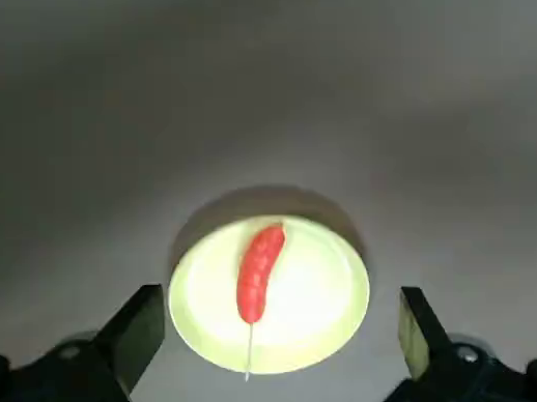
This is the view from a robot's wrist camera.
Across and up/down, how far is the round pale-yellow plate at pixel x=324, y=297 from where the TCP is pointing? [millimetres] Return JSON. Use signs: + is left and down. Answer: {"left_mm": -24, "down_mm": 119}
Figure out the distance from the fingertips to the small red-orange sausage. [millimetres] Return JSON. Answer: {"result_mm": 224}
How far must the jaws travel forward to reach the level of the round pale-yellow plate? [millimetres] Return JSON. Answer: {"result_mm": 240}
